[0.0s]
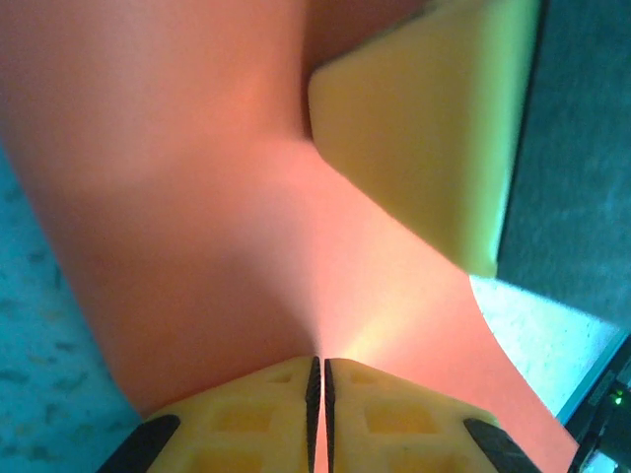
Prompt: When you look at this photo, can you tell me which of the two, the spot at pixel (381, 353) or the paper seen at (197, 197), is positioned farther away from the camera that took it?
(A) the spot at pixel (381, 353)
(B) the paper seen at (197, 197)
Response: A

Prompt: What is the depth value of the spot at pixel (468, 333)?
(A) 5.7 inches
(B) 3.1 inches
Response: A

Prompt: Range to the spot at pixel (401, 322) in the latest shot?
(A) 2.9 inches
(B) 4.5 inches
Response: B

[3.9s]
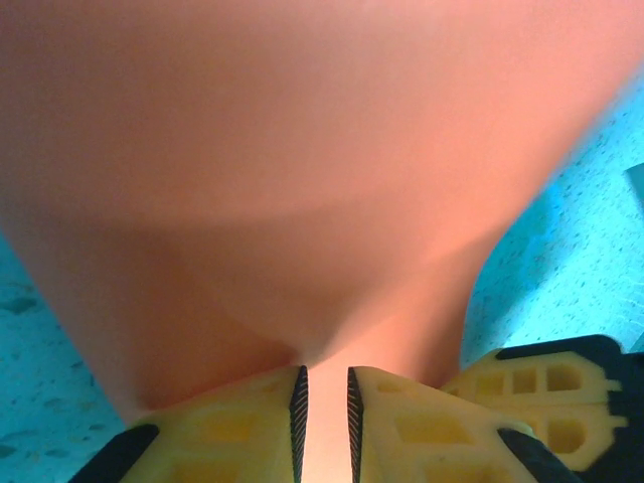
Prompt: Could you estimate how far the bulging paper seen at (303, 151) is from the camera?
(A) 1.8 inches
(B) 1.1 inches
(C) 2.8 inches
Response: C

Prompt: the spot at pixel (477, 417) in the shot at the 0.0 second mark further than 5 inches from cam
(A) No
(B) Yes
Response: A

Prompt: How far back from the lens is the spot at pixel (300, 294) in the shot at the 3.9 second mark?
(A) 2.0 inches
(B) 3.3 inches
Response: B

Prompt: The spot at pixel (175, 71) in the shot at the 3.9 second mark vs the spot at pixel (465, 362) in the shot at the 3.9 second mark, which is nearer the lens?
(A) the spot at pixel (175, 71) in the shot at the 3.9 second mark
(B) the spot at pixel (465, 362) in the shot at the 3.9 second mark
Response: A

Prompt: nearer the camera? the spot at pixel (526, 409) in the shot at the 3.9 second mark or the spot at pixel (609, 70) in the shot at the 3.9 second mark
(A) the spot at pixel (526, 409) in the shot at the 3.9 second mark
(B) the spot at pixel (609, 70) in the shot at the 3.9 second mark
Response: A

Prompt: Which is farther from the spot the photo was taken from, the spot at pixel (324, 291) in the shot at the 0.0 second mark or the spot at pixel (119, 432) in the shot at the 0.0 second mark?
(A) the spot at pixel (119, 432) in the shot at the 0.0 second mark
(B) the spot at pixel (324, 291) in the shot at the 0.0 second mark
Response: B

